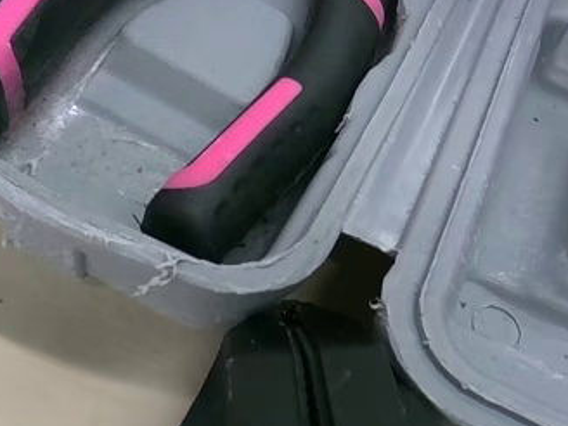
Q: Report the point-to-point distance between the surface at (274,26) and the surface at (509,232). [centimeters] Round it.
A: 5 cm
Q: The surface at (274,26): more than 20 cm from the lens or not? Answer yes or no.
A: No
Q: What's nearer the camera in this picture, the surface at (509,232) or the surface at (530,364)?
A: The surface at (530,364)
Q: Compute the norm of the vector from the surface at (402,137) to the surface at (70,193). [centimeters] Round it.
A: 5 cm
